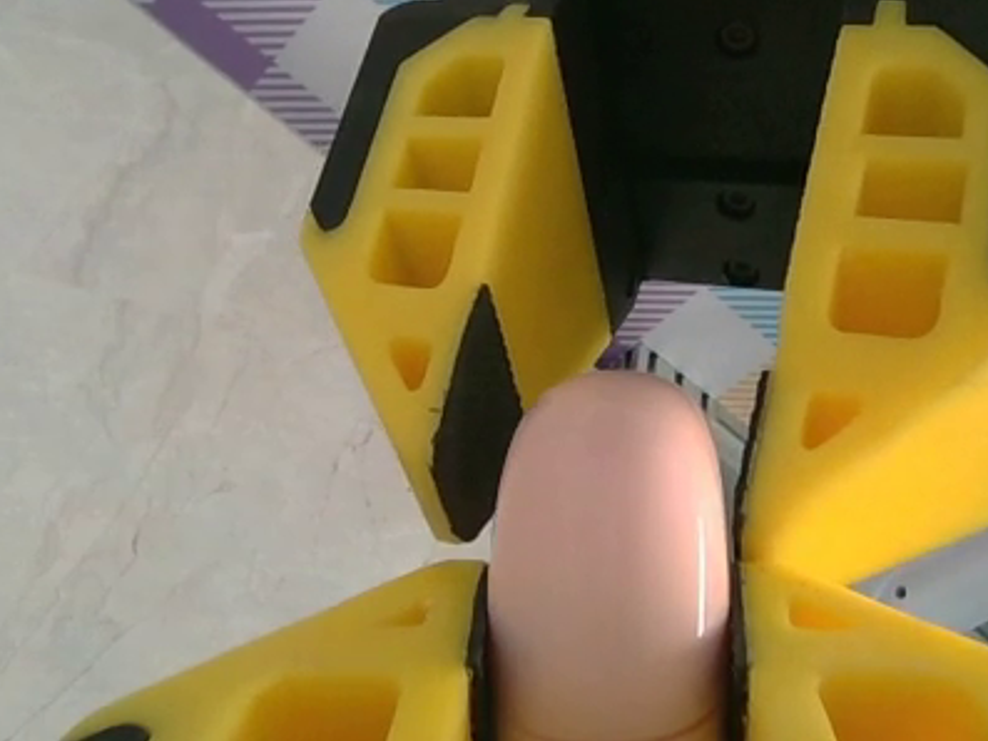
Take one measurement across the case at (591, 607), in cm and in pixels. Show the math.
Actual size ≈ 1.9 cm
Endpoints: (489, 607), (727, 607)
Size in the image = 727 - 489 = 238 px
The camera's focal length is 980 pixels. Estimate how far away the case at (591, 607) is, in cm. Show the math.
Depth = focal length * actual size / size in the image = 980 * 1.9 / 238 = 7.8 cm
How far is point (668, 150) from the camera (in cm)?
16.3
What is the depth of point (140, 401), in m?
0.445
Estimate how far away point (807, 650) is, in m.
0.071
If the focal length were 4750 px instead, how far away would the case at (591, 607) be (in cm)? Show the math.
Depth = focal length * actual size / size in the image = 4750 * 1.9 / 238 = 37.9 cm
